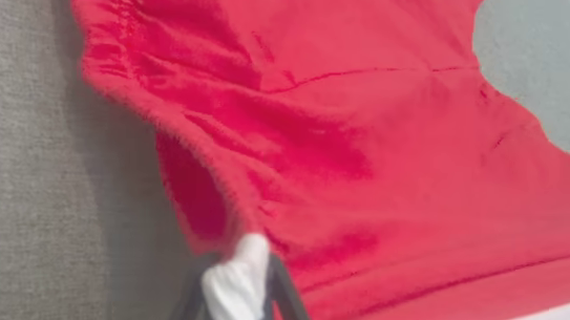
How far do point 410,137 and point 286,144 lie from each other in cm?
7.7

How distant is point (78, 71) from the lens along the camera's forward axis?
0.155 metres

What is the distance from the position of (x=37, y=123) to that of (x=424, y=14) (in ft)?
0.667

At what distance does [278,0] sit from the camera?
0.665ft

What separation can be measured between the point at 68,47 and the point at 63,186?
0.042m

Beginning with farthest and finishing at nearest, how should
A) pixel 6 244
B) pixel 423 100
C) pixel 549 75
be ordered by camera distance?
pixel 549 75
pixel 423 100
pixel 6 244

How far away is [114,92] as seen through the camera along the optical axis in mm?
148

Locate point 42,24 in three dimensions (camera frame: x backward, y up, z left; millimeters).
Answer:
(-150, 39, 70)

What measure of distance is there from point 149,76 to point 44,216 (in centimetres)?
5.4

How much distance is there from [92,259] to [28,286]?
19 millimetres

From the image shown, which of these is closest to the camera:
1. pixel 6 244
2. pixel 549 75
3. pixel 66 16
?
pixel 6 244

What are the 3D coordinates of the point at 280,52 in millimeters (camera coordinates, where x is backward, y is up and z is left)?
(-194, 38, 2)

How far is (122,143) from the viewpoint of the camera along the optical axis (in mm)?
159

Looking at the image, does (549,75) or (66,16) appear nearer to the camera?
(66,16)

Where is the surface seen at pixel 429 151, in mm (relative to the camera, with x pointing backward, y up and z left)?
(-247, 3, -67)

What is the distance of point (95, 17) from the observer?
6.07 inches

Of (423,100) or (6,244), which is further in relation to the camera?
(423,100)

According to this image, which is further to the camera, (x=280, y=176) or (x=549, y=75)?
(x=549, y=75)

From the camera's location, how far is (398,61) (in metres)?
0.245

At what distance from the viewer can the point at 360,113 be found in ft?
0.664

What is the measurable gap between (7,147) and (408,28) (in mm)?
196

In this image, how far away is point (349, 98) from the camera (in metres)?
0.203

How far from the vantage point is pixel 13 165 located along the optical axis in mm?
134
